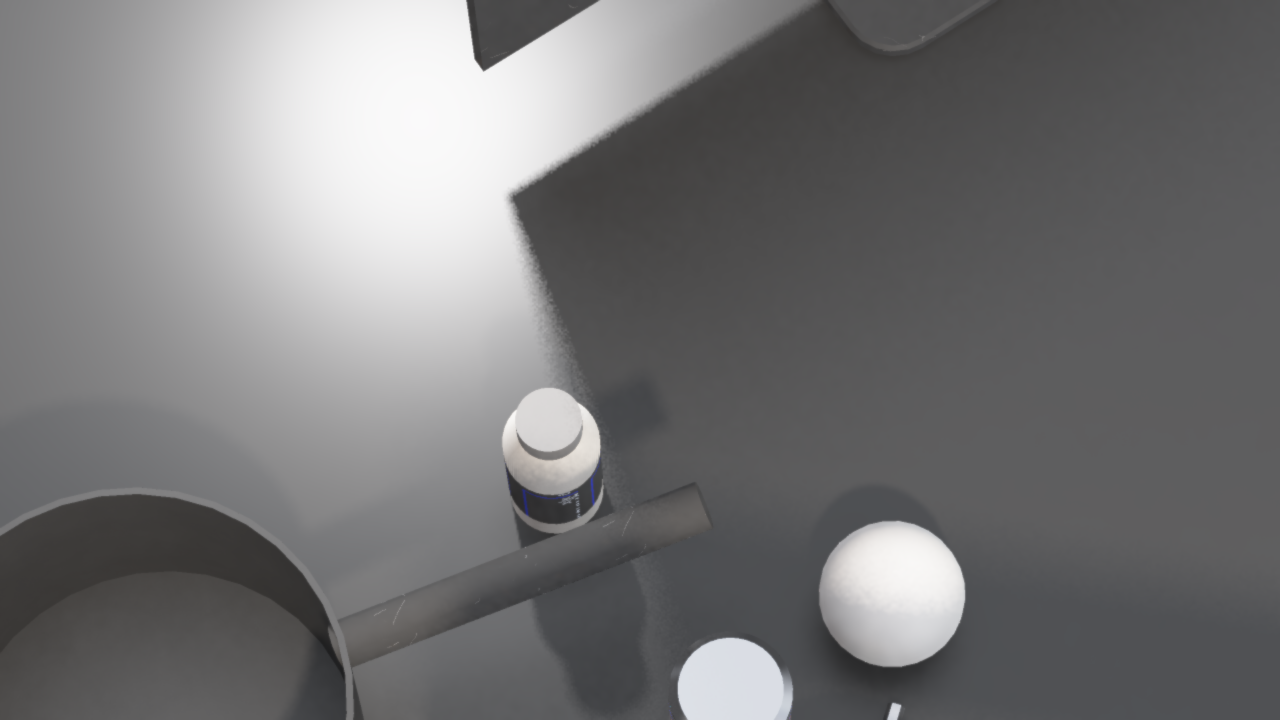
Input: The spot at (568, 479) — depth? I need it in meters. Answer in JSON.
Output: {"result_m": 1.61}
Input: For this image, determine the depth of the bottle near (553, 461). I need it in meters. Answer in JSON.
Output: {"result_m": 1.59}
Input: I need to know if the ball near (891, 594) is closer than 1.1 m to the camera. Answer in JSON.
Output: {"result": false}
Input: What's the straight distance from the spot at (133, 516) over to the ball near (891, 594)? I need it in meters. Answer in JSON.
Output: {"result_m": 0.34}
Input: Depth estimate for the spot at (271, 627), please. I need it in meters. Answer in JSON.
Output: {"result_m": 1.66}
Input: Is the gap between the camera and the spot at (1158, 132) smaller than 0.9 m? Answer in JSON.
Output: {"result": false}
